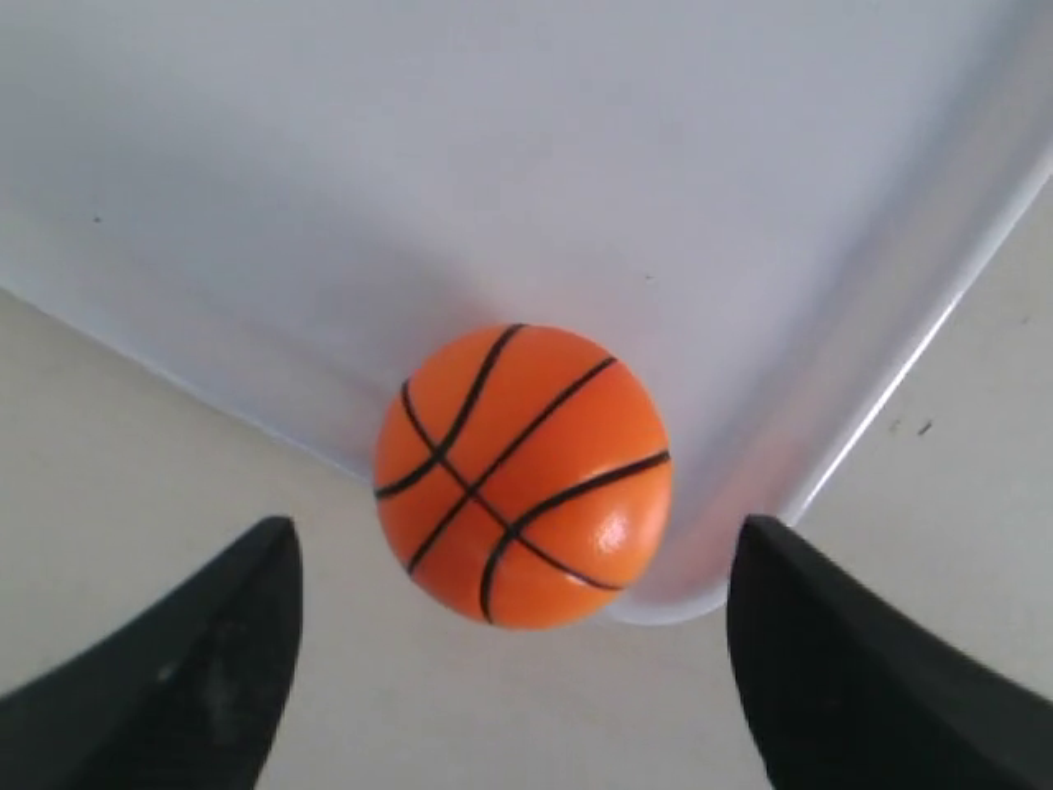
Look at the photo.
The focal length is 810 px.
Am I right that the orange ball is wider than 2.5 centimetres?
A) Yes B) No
A) Yes
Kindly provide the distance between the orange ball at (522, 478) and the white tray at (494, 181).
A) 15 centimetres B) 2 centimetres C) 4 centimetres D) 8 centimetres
D) 8 centimetres
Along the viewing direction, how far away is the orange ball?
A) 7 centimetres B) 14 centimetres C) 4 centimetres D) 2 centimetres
B) 14 centimetres
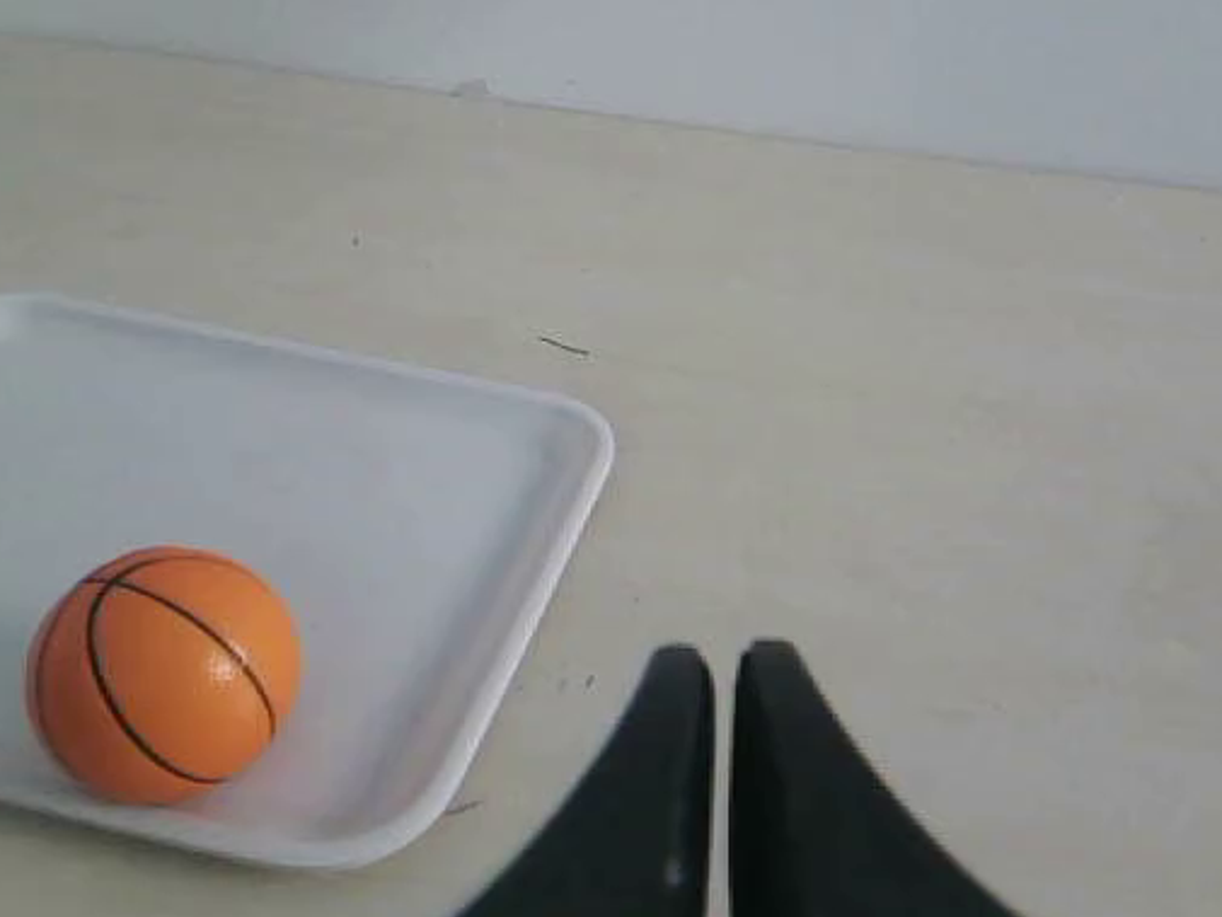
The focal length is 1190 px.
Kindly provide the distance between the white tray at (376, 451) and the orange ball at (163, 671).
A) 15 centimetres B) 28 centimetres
A) 15 centimetres
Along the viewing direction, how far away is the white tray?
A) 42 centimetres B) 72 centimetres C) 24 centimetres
A) 42 centimetres
